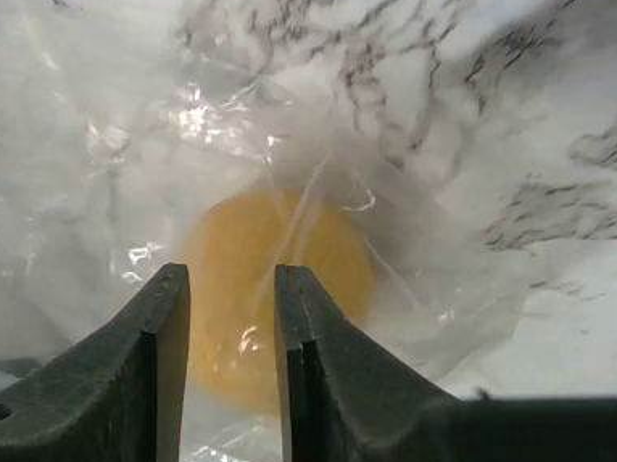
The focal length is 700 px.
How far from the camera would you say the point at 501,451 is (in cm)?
3.3

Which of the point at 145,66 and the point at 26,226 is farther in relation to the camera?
the point at 26,226

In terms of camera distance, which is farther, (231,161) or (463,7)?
(231,161)

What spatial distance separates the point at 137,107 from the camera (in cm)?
22.4

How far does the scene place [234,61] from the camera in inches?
7.93

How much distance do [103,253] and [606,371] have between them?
0.588ft

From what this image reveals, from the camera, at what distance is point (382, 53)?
0.601 feet

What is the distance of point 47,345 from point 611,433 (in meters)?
0.290

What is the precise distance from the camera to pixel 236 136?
216 millimetres

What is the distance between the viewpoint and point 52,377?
0.086 meters

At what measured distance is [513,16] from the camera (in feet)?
0.545

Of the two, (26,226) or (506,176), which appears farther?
(26,226)

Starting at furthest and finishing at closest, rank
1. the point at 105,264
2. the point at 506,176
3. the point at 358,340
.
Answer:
1. the point at 105,264
2. the point at 506,176
3. the point at 358,340

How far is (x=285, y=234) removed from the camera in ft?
0.672

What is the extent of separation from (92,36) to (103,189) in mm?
59

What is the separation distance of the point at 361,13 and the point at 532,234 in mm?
76

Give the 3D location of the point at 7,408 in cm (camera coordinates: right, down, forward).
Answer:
(-3.3, 1.9, 7.4)

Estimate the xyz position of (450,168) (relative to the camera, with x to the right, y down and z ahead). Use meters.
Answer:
(0.039, -0.018, 0.195)

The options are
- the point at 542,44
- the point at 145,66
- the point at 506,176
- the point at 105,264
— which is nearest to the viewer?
the point at 542,44

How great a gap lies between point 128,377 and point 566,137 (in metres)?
0.133

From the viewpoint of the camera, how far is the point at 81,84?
0.750 feet

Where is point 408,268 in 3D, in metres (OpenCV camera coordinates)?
(0.030, 0.011, 0.219)

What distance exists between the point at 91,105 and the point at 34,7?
3.6 centimetres
